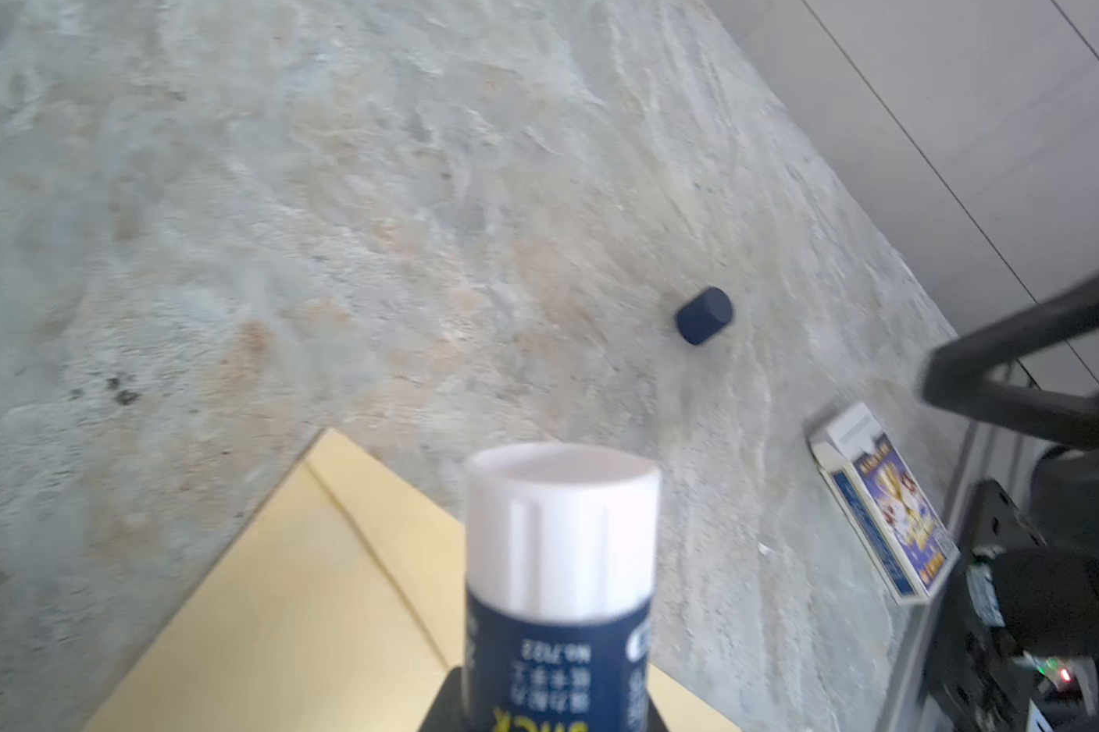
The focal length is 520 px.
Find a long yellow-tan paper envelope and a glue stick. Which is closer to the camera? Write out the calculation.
Long yellow-tan paper envelope: pixel (263, 714), depth: about 16.4 cm
Glue stick: pixel (560, 503), depth: about 5.8 cm
Depths: 5.8 < 16.4
Closer to the camera: glue stick
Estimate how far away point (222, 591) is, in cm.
17.1
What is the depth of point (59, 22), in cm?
21.9
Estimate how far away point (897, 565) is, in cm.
32.0
